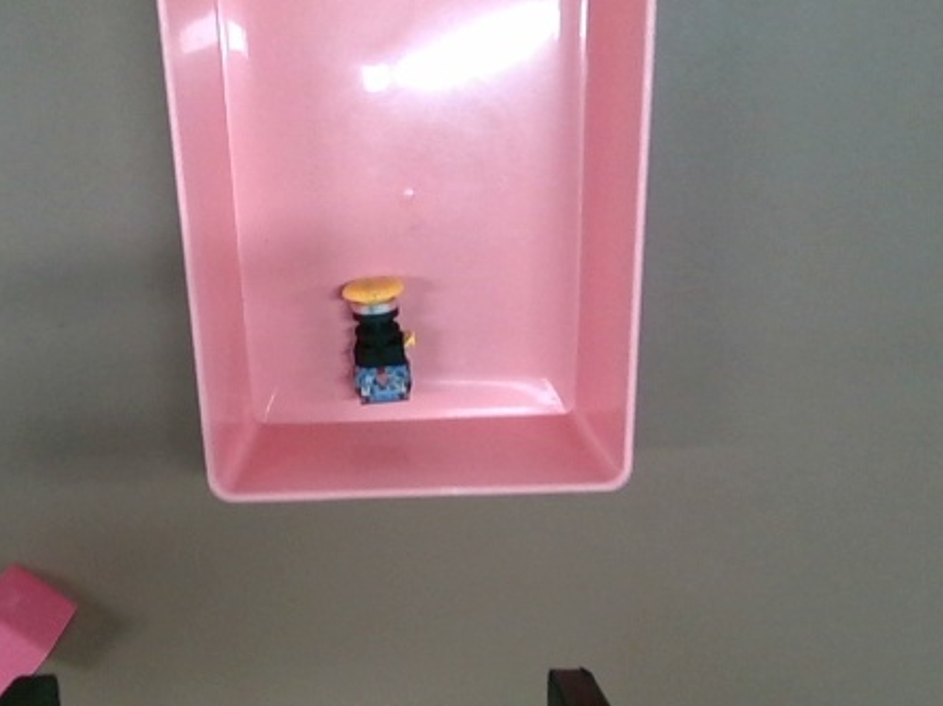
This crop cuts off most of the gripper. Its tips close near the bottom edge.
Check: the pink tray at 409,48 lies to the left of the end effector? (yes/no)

No.

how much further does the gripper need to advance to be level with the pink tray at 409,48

35.8 cm.

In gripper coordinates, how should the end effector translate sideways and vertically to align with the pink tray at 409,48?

4.4 cm right, 22.0 cm up.

